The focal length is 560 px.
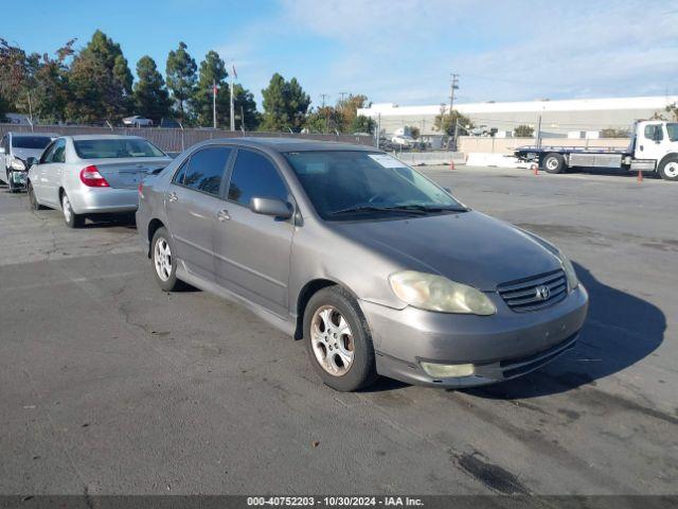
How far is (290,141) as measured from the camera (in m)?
5.04

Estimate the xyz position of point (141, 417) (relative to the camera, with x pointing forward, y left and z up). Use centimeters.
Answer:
(344, 121, -99)

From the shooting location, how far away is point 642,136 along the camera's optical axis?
85.9ft

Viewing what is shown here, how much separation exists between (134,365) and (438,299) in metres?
2.34

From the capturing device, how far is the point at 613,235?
32.5ft

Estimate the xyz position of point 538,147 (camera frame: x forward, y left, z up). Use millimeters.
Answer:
(30609, -10848, 5784)

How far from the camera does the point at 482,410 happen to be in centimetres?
359

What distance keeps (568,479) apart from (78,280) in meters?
5.57

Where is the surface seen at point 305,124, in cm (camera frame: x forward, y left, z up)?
(6347, 376, 1462)

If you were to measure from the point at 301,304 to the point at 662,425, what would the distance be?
2.43 meters

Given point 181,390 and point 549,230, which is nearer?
point 181,390

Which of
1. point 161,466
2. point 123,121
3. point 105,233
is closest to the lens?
point 161,466

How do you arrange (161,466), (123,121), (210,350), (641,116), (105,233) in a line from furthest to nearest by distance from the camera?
1. (641,116)
2. (123,121)
3. (105,233)
4. (210,350)
5. (161,466)

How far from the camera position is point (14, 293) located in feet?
19.5

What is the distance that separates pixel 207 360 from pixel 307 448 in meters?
1.45

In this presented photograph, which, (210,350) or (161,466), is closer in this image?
(161,466)

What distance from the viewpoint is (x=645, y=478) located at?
2918 mm

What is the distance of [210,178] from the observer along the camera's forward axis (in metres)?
5.20

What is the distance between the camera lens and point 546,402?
3705mm

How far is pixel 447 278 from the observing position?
11.1 ft

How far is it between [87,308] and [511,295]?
13.4 ft

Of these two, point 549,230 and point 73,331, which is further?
point 549,230

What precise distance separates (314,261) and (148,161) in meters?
6.41
